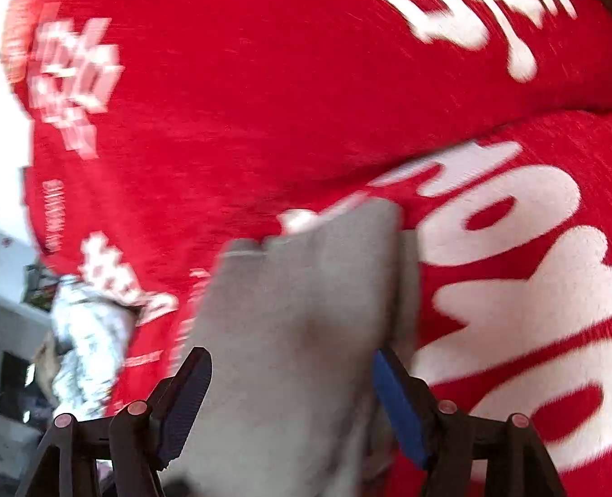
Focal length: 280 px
13cm — is pixel (443, 239) closer than that to the camera? Write 1 for yes and 0 for no.
0
30cm — is pixel (355, 130) closer than that to the camera? Write 1 for yes and 0 for no.
1
90cm — is pixel (50, 297) closer than that to the camera? Write 1 for yes and 0 for no.
0
30cm — is pixel (284, 100) closer than that to the camera? Write 1 for yes and 0 for no.
1
